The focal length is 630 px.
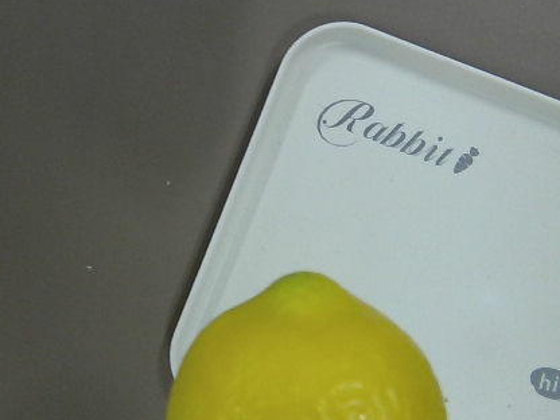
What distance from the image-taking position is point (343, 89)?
1.111ft

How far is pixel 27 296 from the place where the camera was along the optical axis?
34.4 cm

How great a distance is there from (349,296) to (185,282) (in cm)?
18.7

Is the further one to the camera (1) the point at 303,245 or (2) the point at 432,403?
(1) the point at 303,245

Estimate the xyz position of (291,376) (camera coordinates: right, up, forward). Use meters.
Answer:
(0.003, -0.037, 0.142)

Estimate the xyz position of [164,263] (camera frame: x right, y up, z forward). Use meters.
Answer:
(-0.063, -0.029, 0.344)

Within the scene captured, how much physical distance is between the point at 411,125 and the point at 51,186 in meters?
0.20

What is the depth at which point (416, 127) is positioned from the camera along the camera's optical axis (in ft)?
1.11

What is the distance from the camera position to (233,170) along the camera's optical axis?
0.34 m

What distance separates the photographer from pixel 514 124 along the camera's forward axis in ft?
1.12

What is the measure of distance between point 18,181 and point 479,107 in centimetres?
25.5

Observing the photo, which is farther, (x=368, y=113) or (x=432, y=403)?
(x=368, y=113)

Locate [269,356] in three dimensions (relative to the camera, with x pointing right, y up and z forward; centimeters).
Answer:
(-0.2, -3.4, 14.6)

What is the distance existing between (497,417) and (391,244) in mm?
111

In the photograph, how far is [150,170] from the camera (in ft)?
1.12

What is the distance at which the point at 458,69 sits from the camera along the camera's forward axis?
0.33m

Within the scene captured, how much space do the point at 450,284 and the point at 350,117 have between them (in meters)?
0.11

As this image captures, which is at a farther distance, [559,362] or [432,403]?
[559,362]

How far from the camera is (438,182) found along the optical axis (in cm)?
34.1

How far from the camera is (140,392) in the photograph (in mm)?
347

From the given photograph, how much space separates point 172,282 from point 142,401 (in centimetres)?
6.8
